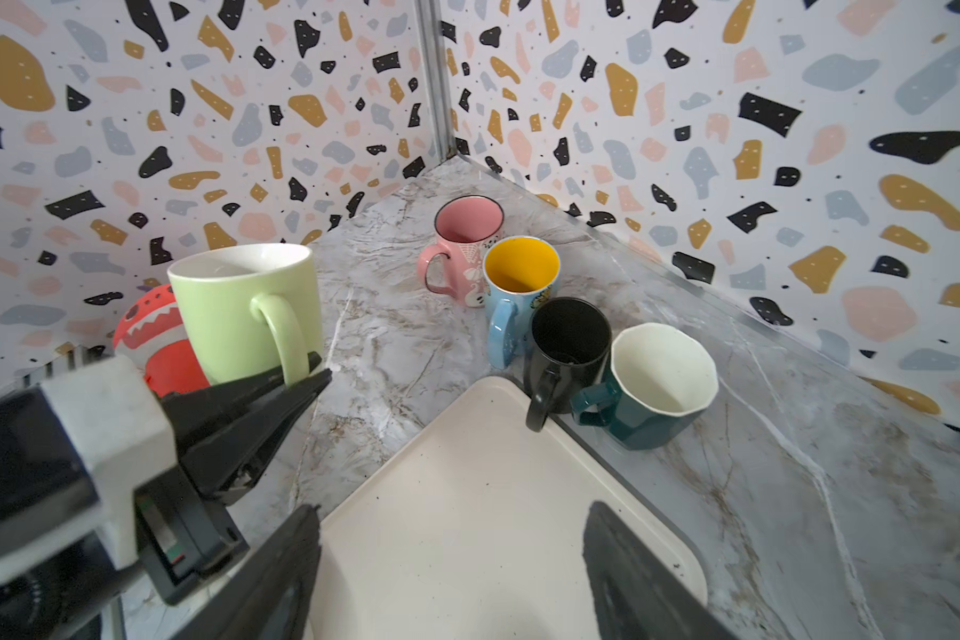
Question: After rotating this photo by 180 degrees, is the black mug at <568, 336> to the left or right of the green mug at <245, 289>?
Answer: Left

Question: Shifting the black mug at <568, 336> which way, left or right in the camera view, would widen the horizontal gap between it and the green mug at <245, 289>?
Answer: Right

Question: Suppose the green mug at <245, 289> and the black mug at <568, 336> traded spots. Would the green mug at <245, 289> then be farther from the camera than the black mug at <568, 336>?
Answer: Yes

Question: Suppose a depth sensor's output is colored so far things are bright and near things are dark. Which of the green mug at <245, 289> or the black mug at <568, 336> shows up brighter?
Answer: The black mug

